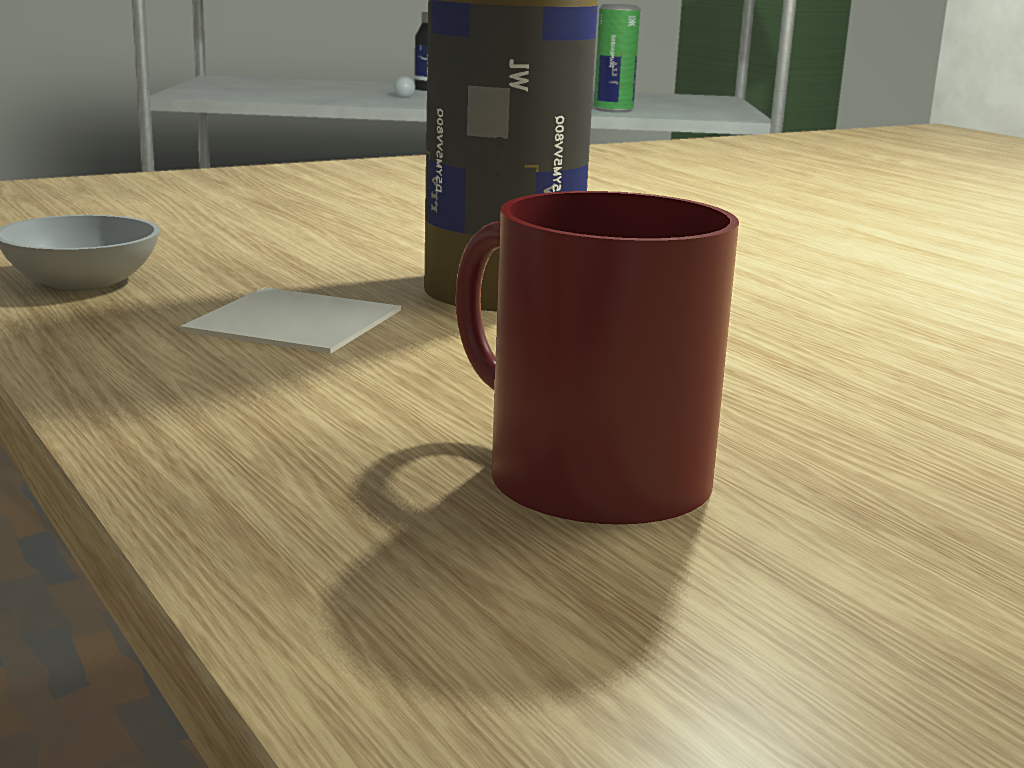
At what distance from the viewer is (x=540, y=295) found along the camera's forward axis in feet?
1.346

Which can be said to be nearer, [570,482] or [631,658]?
[631,658]

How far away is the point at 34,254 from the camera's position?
644 mm

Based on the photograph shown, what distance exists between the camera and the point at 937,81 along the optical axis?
58.39 inches

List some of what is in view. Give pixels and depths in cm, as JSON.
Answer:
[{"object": "bowl", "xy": [78, 261], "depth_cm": 64.7}, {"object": "tile", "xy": [293, 319], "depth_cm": 62.9}]

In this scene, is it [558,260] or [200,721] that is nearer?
[200,721]

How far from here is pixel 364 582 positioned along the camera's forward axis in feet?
1.253

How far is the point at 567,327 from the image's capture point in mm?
408

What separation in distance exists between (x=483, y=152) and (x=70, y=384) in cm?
23.4

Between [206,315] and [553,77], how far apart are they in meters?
0.210

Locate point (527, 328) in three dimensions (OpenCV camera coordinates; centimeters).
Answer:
(0.5, -1.8, 41.8)

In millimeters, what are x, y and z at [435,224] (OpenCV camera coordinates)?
(-41, -85, 670)

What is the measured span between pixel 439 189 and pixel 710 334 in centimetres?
27.8

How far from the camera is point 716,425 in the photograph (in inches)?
17.38

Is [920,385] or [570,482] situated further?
[920,385]

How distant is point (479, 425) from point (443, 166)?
7.74 inches

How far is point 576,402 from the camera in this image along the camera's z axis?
414mm

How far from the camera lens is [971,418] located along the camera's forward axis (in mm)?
538
